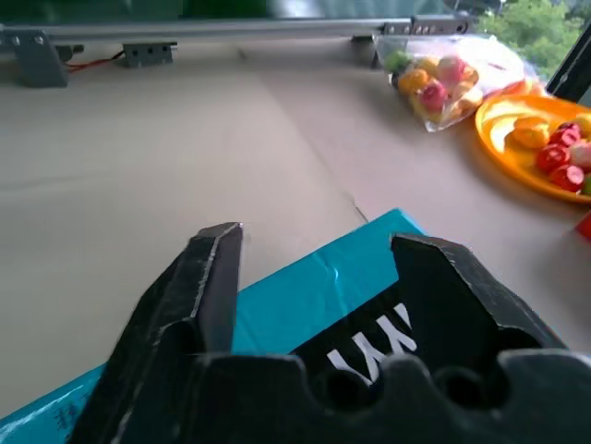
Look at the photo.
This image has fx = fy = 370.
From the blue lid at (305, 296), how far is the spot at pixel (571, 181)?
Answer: approximately 34.2 cm
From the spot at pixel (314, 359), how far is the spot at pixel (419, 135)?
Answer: approximately 35.5 cm
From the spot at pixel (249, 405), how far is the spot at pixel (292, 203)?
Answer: approximately 30.7 cm
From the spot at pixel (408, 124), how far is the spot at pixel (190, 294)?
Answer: approximately 44.9 cm
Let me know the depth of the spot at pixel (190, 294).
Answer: approximately 6.7 cm
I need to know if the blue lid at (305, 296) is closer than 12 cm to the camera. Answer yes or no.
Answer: no
